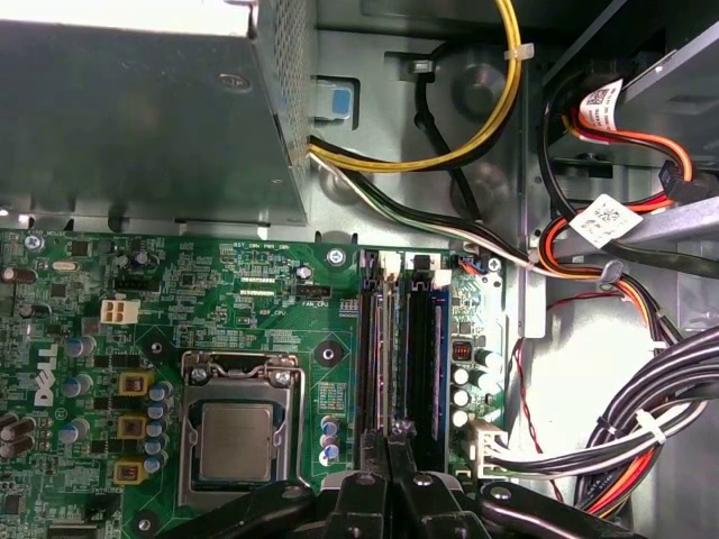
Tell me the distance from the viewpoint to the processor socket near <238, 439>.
188 mm
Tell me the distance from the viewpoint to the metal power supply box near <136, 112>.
88 mm
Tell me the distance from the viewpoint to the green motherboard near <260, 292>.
198 mm
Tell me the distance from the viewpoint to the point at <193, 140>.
103 mm
